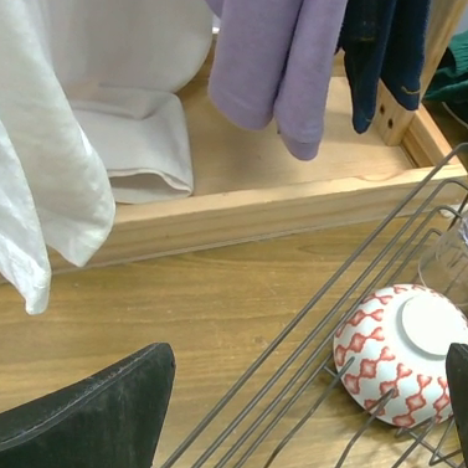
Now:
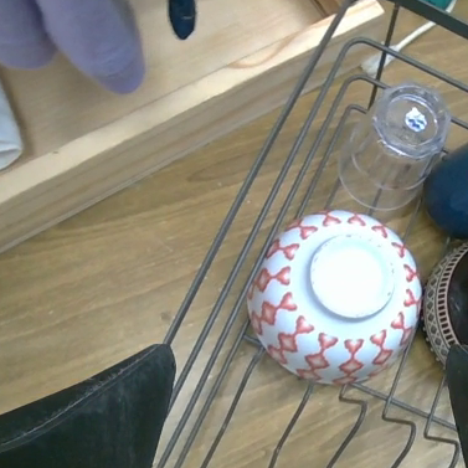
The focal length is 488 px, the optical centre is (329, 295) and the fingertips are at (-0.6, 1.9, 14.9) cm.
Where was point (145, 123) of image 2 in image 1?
[291, 194]
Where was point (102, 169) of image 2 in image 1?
[248, 217]
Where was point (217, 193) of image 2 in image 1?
[319, 264]
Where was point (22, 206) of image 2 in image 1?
[186, 224]
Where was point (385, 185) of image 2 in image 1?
[458, 279]
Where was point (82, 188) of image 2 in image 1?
[227, 227]
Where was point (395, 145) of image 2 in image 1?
out of view
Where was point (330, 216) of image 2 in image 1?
[416, 286]
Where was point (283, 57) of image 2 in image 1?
[395, 182]
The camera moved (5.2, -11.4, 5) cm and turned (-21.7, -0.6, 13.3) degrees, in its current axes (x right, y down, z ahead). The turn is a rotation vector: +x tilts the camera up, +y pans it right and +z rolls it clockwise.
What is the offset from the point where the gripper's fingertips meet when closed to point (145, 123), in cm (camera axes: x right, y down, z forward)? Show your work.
In image 1: (291, 194)
Lens distortion: small
Corrected for the turn = (291, 194) rotated by (21.7, 0.6, -13.3) degrees = (240, -11)
Parallax in y = -11 - 123 = -134 px
Pixels from centre = -11 - 295 = -306 px
Depth = (focal length * move down - pixels from centre * move ahead) / parallax = (488 * (-11.4) - (-306) * 5) / (-134) = (-5563.2 - (-1530)) / (-134) = -4033.2 / (-134) = 30.1 cm
Right of the camera ~ -11.5 cm
Down from the camera ~ -10.7 cm
Offset = (right, down, depth) - fingertips = (-11.5, -10.7, 30.1) - (-0.6, 1.9, 14.9) = (-10.9, -12.6, 15.2) cm
Would the fingertips close on that exact spot? no
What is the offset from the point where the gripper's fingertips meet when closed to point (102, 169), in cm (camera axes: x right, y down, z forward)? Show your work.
In image 1: (248, 217)
Lens distortion: small
Corrected for the turn = (248, 217) rotated by (21.7, 0.6, -13.3) degrees = (201, 32)
Parallax in y = 32 - 169 = -137 px
Pixels from centre = 32 - 295 = -263 px
Depth = (focal length * move down - pixels from centre * move ahead) / parallax = (488 * (-11.4) - (-263) * 5) / (-137) = (-5563.2 - (-1315)) / (-137) = -4248.2 / (-137) = 31.0 cm
Right of the camera = (x - centre x) * depth / focal length = (102 - 329) * 31.0 / 488 = -14.4 cm
Down from the camera = (y - centre y) * depth / focal length = (169 - 295) * 31.0 / 488 = -8.0 cm
Offset = (right, down, depth) - fingertips = (-14.4, -8.0, 31.0) - (-0.6, 1.9, 14.9) = (-13.8, -9.9, 16.1) cm
Would the fingertips close on that exact spot? no
